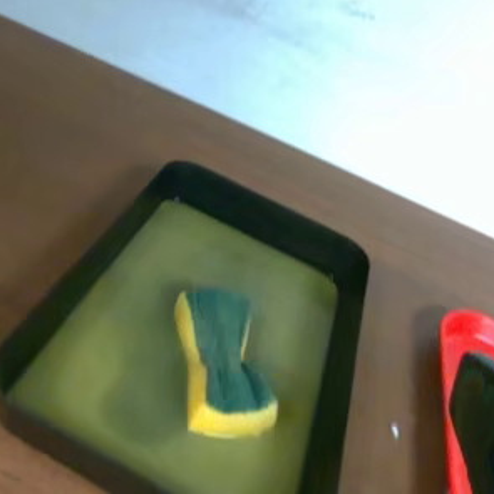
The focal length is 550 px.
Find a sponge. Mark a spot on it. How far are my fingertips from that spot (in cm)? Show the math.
Where the fingertips would meet: pixel (183, 386), depth: about 9.5 cm
Sponge: pixel (230, 394), depth: about 31.5 cm
Forward = object depth - fingertip depth = 31.5 - 9.5 = 22.0 cm
Right of the fingertips: about 2.5 cm
Down from the fingertips: about 8.2 cm
Distance = sqrt(forward^2 + right^2 + down^2) = sqrt(22.0^2 + 2.5^2 + 8.2^2) = 23.6 cm
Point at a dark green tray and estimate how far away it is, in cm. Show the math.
Location: (89, 362)
Opposite edges: (33, 310), (353, 356)
Span in pixels = sqrt((353 - 33)^2 + (356 - 310)^2) = 323 px
Actual span: about 21.0 cm
Depth = focal length * actual span / span in pixels = 550 * 21.0 / 323 = 35.8 cm
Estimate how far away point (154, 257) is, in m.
0.425
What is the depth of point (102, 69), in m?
0.660
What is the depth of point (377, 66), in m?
0.580
